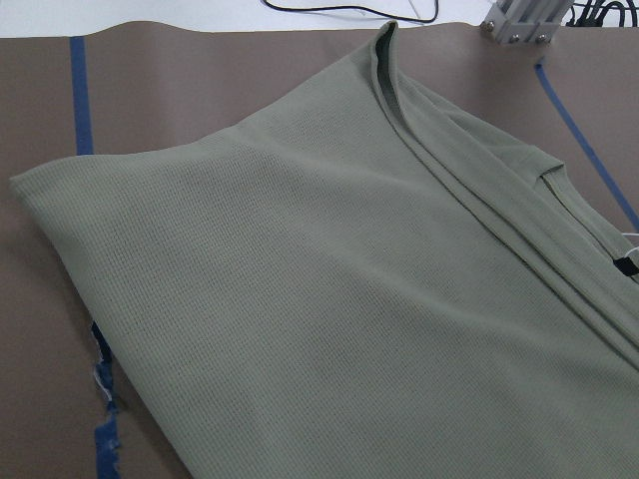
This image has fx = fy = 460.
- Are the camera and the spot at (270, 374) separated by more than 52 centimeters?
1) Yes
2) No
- 2) No
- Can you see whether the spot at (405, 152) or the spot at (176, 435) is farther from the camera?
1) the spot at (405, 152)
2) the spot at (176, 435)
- 1) the spot at (405, 152)
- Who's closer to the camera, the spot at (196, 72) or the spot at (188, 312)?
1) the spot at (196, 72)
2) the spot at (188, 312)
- 2) the spot at (188, 312)
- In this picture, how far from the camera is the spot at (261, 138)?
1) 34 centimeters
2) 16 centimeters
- 1) 34 centimeters
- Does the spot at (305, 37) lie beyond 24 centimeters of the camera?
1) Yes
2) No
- 1) Yes
